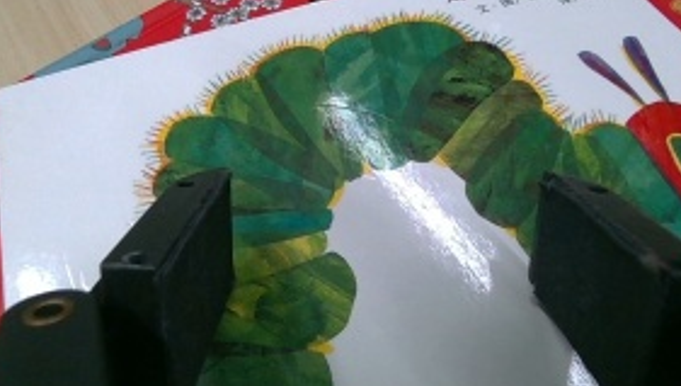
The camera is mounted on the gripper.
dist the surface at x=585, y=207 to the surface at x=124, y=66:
11.4 centimetres
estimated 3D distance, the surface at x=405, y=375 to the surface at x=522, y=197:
4.7 centimetres
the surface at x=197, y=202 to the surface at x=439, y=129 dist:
6.7 centimetres
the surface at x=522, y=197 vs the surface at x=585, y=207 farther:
the surface at x=522, y=197
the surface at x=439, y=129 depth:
12.6 centimetres
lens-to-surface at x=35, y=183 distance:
10.6 centimetres
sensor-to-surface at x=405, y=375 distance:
9.8 centimetres
